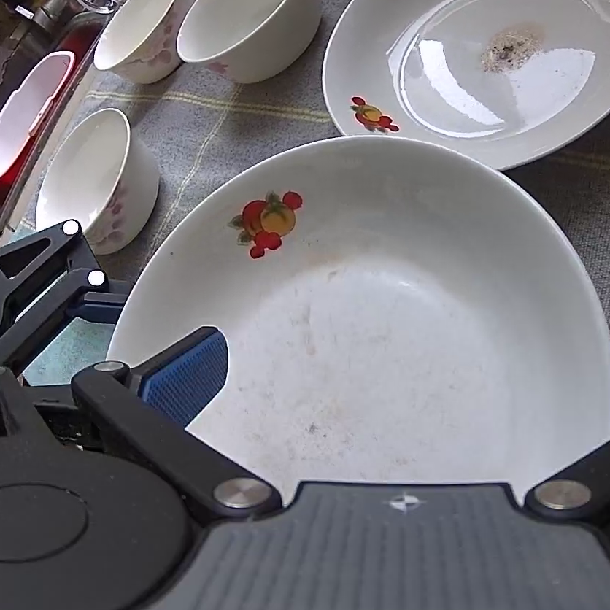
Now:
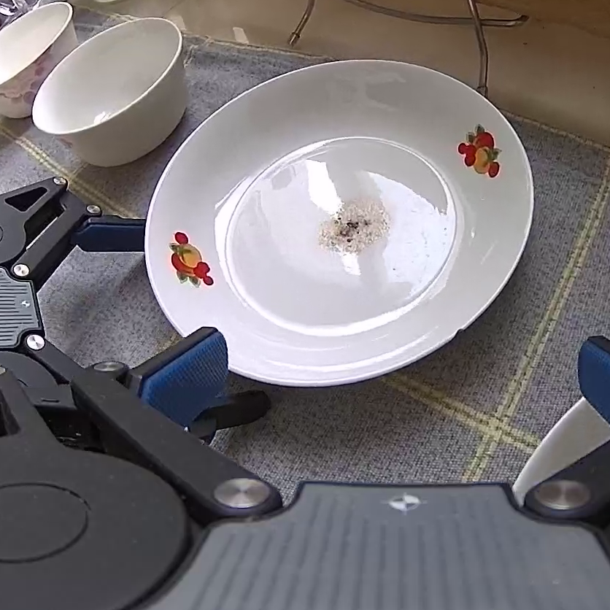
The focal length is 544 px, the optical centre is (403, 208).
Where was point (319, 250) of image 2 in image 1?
[486, 75]
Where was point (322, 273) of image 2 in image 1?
[494, 91]
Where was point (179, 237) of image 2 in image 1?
[356, 100]
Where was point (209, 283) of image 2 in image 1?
[395, 129]
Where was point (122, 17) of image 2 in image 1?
out of view
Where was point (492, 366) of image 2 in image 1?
out of view
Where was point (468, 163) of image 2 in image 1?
out of view
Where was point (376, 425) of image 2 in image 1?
[579, 201]
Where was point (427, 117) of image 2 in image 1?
out of view
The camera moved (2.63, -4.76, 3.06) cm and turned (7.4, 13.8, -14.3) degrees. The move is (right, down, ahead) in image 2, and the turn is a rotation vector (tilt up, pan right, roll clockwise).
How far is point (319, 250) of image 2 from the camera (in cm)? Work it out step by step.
In image 1: (486, 75)
Lens distortion: small
Corrected for the turn = (486, 75) rotated by (-7.4, -13.8, 14.3) degrees = (376, 156)
Parallax in y = 156 - 250 = -94 px
Pixels from centre = 156 - 208 = -52 px
Depth = (focal length * move down - pixels from centre * move ahead) / parallax = (544 * (-4.76) - (-52) * 3.06) / (-94) = (-2589.44 - (-159.12)) / (-94) = -2430.32 / (-94) = 25.9 cm
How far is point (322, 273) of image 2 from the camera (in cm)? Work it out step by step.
In image 1: (494, 91)
Lens distortion: small
Corrected for the turn = (494, 91) rotated by (-7.4, -13.8, 14.3) degrees = (379, 173)
Parallax in y = 173 - 273 = -100 px
Pixels from centre = 173 - 208 = -35 px
Depth = (focal length * move down - pixels from centre * move ahead) / parallax = (544 * (-4.76) - (-35) * 3.06) / (-100) = (-2589.44 - (-107.1)) / (-100) = -2482.34 / (-100) = 24.8 cm
